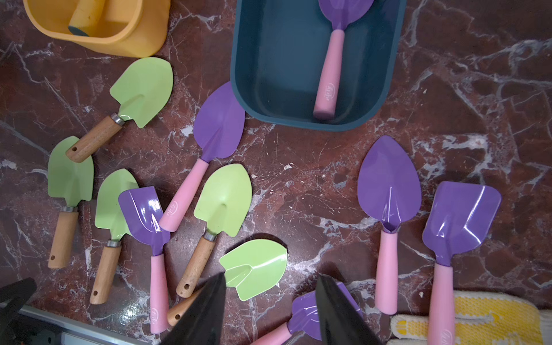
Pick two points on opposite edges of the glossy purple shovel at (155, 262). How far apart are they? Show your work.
Real size ≈ 17.7 cm
Edges: (137, 188), (167, 311)
Size in pixels = sqrt((167 - 137)^2 + (311 - 188)^2) = 127 px
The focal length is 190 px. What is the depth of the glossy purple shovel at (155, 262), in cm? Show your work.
Distance = focal length * real size / size in pixels = 190 * 17.7 / 127 = 26.5 cm
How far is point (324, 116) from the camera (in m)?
0.235
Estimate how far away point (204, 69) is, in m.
0.282
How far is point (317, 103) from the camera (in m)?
0.233
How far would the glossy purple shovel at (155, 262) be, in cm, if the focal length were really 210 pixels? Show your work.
Distance = focal length * real size / size in pixels = 210 * 17.7 / 127 = 29.3 cm
